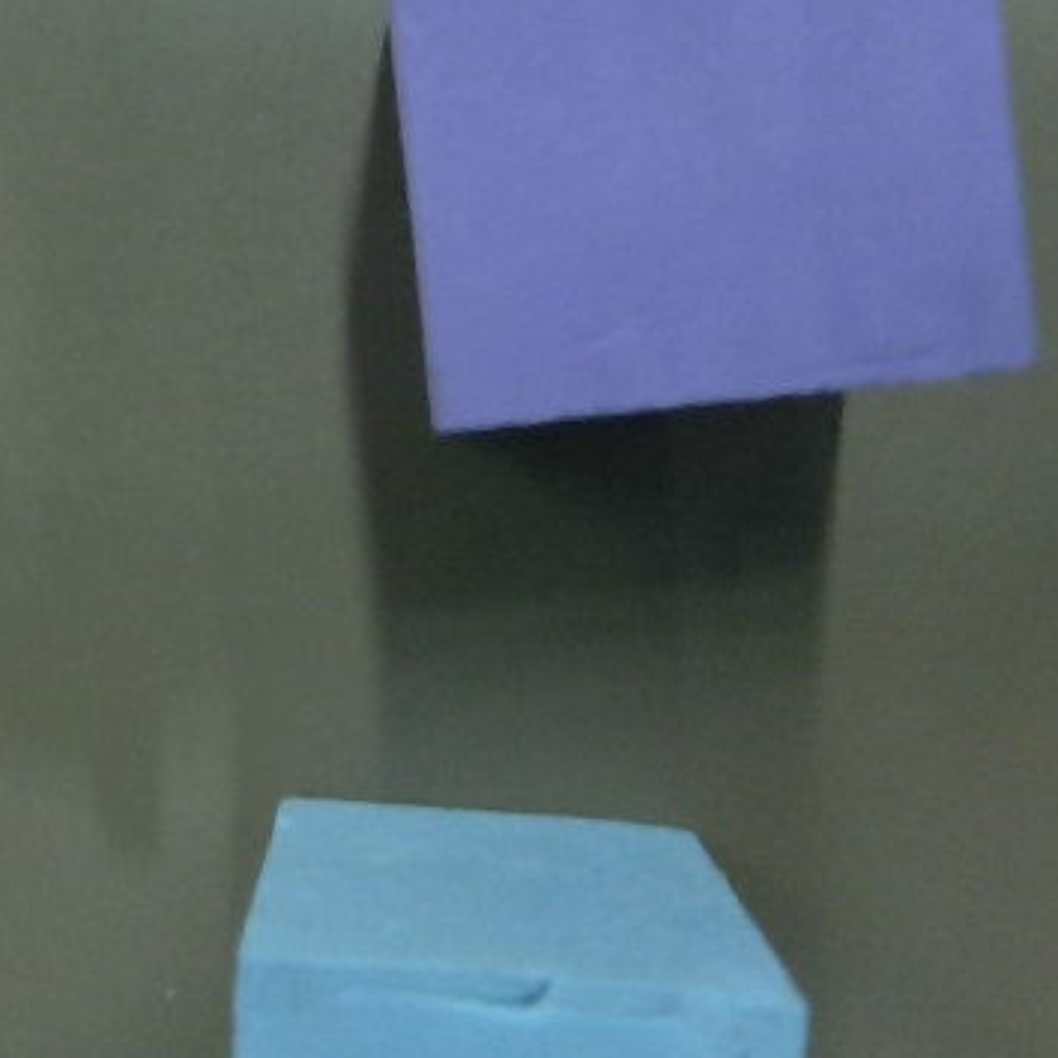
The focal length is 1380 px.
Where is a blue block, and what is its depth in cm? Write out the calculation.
Pixel: (509, 960)
Endpoints: (240, 945), (769, 945)
Span in the image = 769 − 240 = 529 px
True span ≈ 5.5 cm
Depth = focal length × true span ÷ span in the image = 1380 × 5.5 ÷ 529 = 14.3 cm
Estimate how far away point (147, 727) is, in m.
0.191
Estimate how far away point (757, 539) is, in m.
0.190
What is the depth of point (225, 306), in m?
0.191
